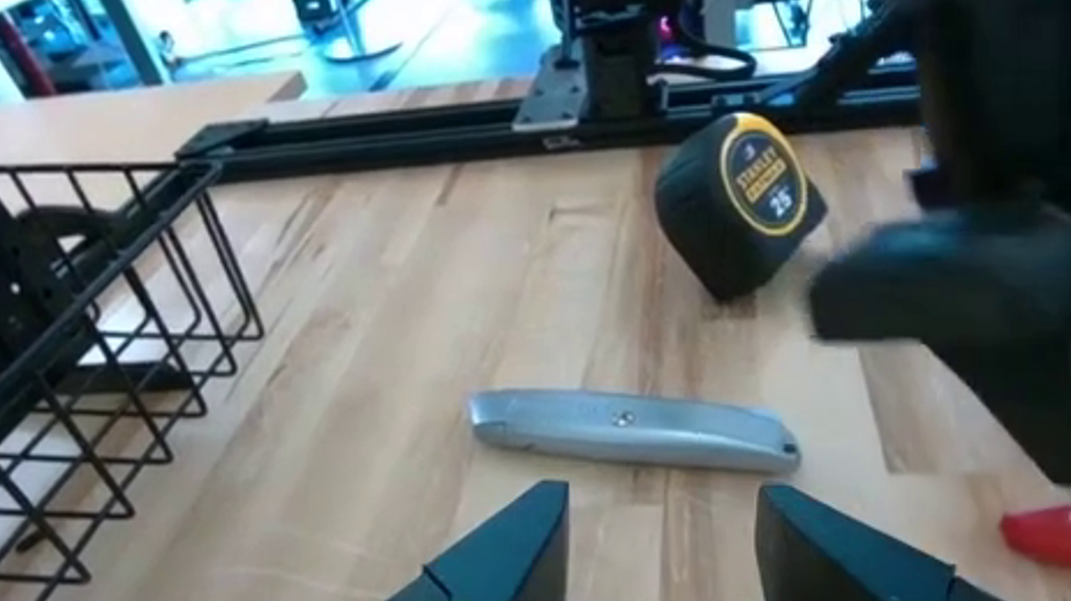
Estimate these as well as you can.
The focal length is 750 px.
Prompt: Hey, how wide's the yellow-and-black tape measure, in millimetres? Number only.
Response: 80

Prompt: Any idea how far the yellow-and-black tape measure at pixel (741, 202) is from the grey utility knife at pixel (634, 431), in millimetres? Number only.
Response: 132

